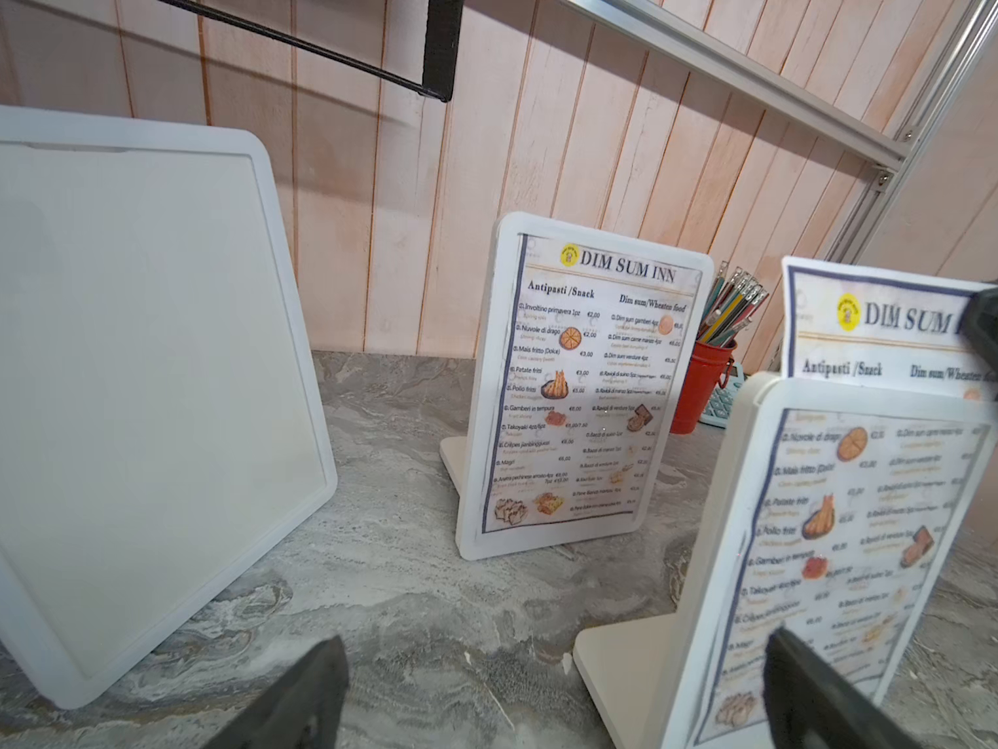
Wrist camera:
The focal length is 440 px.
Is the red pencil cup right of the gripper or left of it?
right
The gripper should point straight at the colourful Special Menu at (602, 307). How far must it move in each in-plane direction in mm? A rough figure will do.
right: 29 millimeters, then up: 15 millimeters
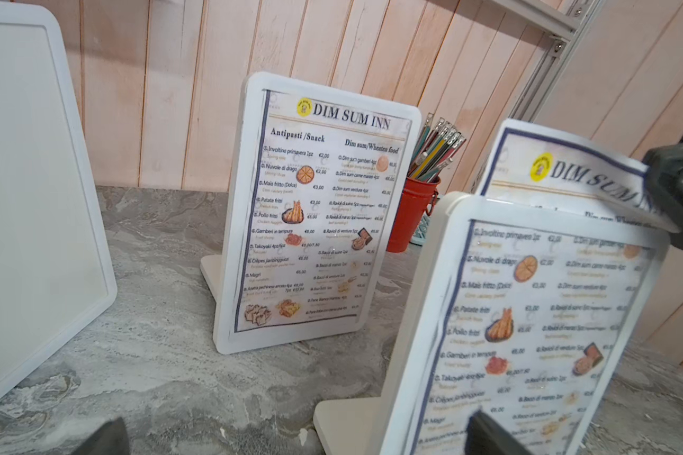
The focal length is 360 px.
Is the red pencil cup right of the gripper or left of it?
right
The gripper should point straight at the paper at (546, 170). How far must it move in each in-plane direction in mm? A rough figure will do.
right: 119 millimeters, then up: 36 millimeters
